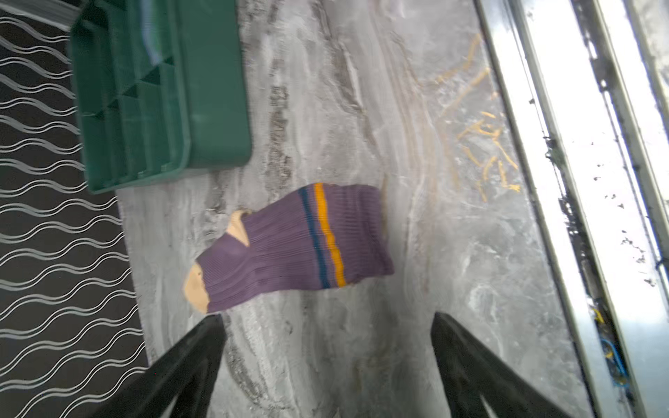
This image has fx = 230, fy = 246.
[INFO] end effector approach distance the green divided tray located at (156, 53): 10 inches
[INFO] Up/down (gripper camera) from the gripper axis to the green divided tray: up
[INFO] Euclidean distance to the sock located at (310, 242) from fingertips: 6 inches
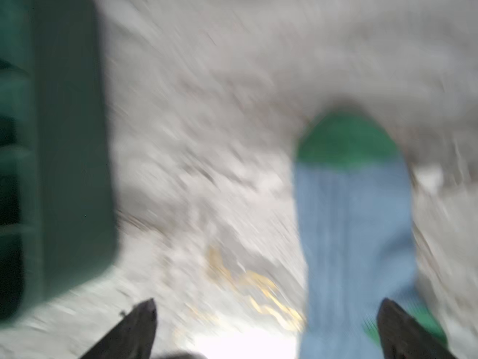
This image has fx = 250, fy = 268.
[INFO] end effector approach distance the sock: 3 inches
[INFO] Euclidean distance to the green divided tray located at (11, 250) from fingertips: 12 inches
